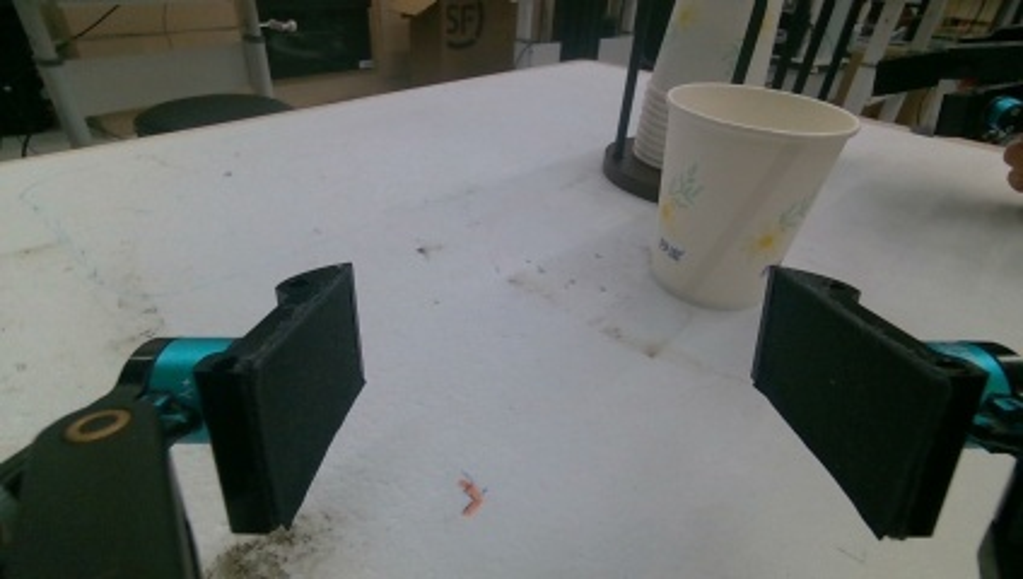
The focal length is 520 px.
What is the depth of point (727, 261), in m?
0.21
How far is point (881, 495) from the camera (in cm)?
7.1
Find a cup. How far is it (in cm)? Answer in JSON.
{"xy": [741, 194], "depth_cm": 19.2}
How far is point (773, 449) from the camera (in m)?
0.16
